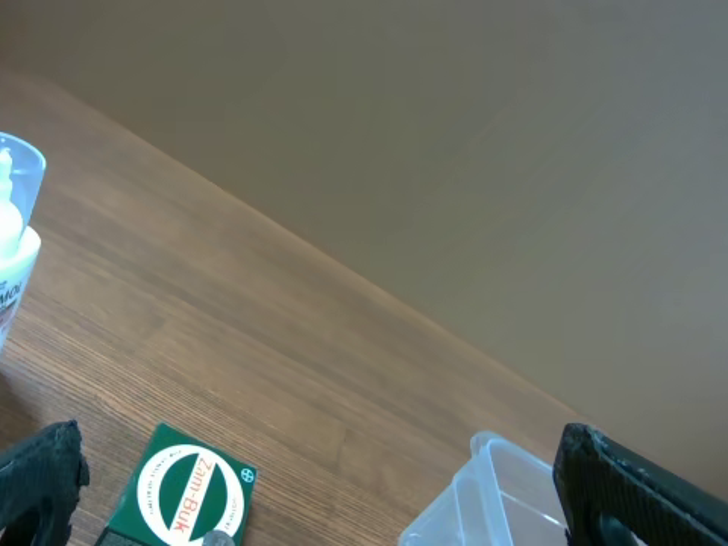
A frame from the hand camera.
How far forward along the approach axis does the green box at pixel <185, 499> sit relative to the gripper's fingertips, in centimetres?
9.2 cm along the approach axis.
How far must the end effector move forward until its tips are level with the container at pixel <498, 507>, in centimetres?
It's 9.6 cm.
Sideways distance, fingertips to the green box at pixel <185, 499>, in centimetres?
Best guess: 6.5 cm to the left.
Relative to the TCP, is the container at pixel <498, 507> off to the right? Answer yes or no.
yes
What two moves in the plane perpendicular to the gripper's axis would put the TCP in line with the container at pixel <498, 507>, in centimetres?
Shift 8.7 cm to the right and 13.8 cm down.
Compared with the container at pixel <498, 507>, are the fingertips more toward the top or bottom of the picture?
The fingertips are nearer the top of the picture than the container at pixel <498, 507>.
